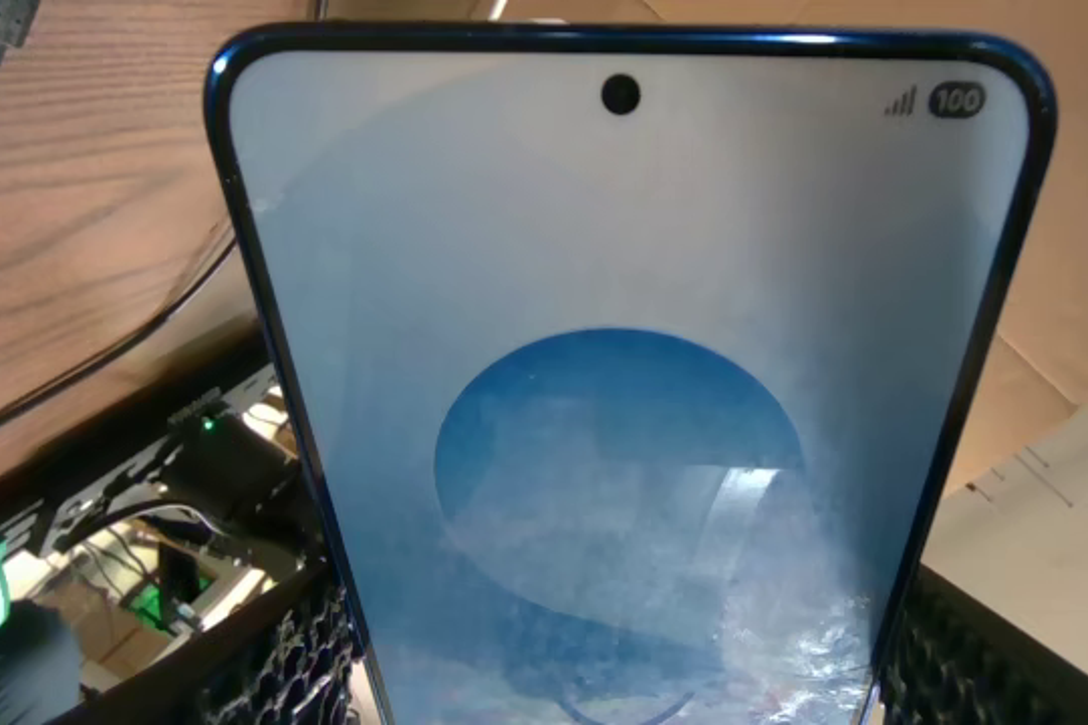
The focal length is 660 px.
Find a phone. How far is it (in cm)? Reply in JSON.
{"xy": [629, 244], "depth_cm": 6.3}
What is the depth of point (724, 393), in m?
0.070
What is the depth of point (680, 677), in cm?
9.2
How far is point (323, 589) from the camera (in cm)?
8.4
